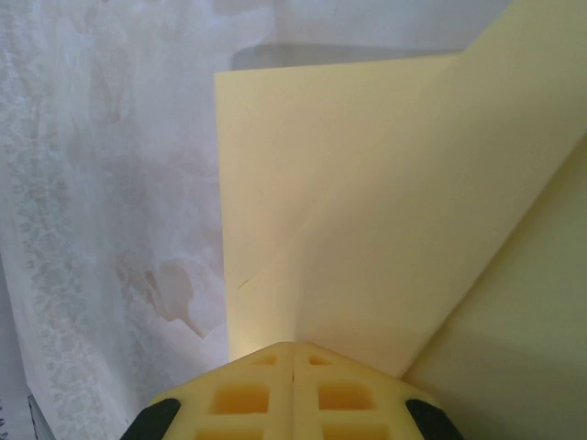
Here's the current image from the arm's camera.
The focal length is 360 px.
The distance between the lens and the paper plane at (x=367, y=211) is 7.1 cm.
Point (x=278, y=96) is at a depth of 8.1 cm.
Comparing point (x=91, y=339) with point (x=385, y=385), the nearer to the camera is point (x=385, y=385).
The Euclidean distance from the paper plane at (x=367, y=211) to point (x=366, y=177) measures 0.7 cm.
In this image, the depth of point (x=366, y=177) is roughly 6.9 cm.
